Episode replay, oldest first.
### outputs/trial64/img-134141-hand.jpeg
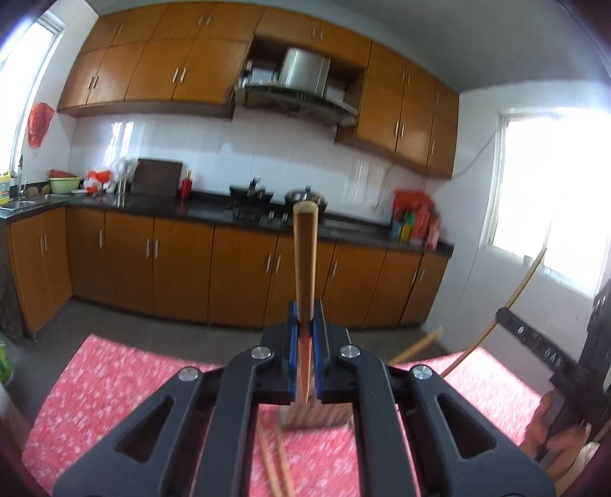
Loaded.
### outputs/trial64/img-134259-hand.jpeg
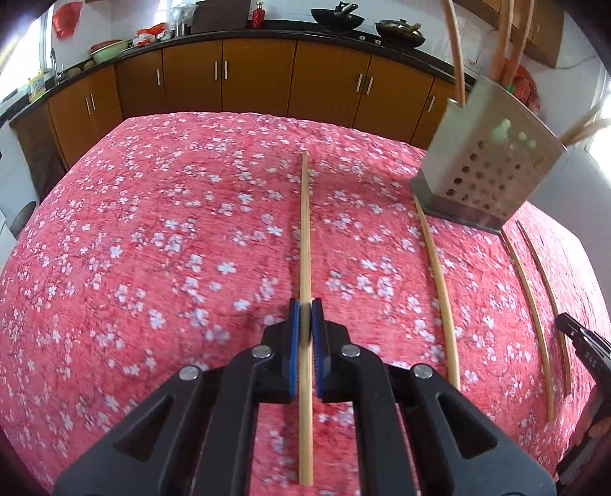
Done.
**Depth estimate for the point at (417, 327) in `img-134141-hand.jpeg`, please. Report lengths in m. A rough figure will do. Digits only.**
2.1

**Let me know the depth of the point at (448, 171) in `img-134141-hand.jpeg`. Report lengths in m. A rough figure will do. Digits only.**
1.9

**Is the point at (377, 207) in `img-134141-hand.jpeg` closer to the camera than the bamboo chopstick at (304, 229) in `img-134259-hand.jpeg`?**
Nope.

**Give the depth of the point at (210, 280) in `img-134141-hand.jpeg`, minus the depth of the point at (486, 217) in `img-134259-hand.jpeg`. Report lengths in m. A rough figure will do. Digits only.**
1.2

